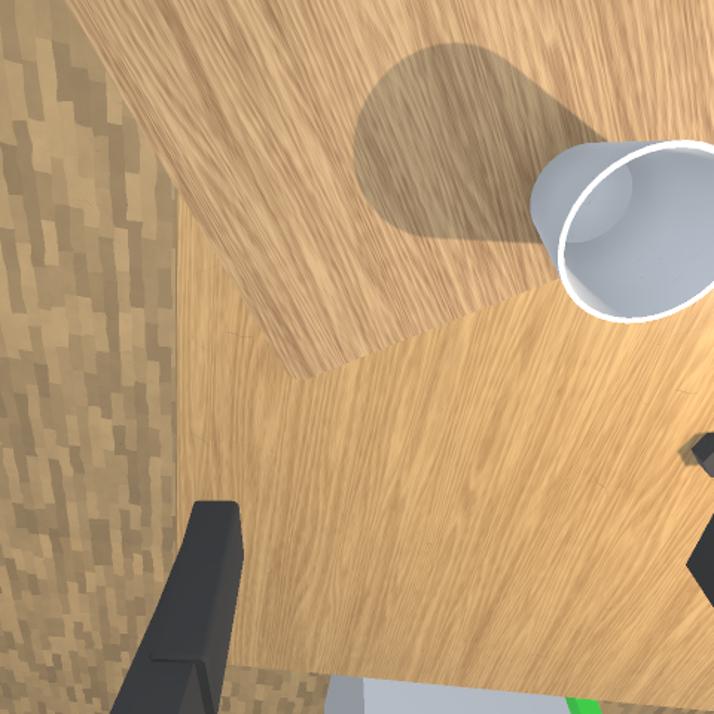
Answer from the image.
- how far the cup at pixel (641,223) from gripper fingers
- 288 mm
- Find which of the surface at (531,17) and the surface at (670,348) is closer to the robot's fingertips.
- the surface at (531,17)
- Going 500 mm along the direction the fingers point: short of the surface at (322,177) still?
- no
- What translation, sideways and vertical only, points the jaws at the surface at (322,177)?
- left by 36 mm, up by 12 mm
